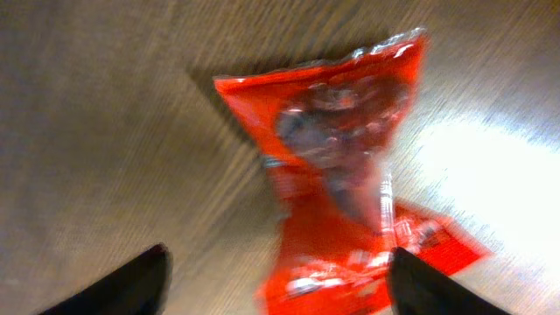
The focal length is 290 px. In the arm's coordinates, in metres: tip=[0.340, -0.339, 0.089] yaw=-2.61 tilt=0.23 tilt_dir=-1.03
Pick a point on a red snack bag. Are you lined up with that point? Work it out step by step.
Red snack bag: at (321, 110)
Going straight down, the gripper lands at: (278, 186)
Offset right in the image ≈ 0.023 m
Offset up in the image ≈ 0.047 m
Image right, in the arm's axes = (cos(yaw), sin(yaw)) = (cos(-2.61), sin(-2.61)) = (-0.862, -0.507)
Image up, in the arm's axes = (-sin(yaw), cos(yaw)) = (0.507, -0.862)
Move = offset right × image right + offset up × image up = 0.023 × (-0.862, -0.507) + 0.047 × (0.507, -0.862) = (0.004, -0.052) m
Target = tip + move = (0.340, -0.339) + (0.004, -0.052) = (0.344, -0.391) m
Distance to move = √(0.004² + (-0.052)²) = 0.052 m
Lined up (within 0.02 m)? 0.052 ≥ 0.02, so no
